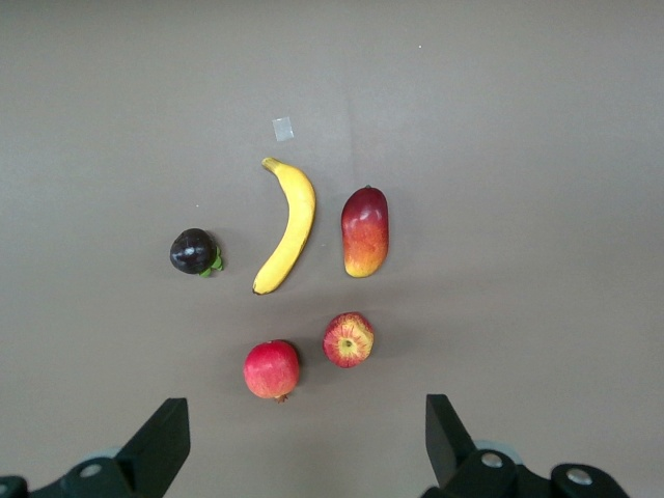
- If the image were displayed upside down on a monitor, which of the red fruit at pixel (271, 363) or the banana would a viewer see further down the screen?
A) the banana
B) the red fruit
- A) the banana
- If the gripper ignored the item closer to the image's top edge, which of the apple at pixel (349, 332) or the banana would it pick?
A) the apple
B) the banana
- A) the apple
